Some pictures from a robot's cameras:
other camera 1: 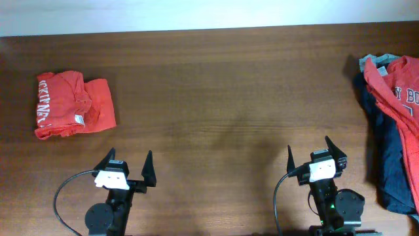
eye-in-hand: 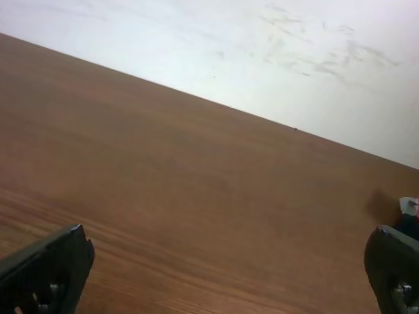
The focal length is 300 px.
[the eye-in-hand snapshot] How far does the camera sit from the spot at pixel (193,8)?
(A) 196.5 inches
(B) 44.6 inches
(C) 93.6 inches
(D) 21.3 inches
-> (D)
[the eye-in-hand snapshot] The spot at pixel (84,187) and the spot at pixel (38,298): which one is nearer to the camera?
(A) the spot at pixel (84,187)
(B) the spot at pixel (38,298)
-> (B)
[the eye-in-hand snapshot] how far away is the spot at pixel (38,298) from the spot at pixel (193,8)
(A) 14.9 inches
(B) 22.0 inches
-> (B)
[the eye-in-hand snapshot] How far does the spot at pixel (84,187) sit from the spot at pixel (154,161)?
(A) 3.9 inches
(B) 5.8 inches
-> (A)
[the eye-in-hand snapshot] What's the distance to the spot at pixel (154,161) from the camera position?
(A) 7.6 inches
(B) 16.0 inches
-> (B)
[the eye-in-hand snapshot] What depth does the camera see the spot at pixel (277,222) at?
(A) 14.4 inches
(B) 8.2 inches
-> (A)
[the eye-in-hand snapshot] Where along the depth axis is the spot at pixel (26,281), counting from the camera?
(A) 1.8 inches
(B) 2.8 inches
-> (B)
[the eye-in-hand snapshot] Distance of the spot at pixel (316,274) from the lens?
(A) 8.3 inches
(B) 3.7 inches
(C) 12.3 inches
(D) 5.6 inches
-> (C)
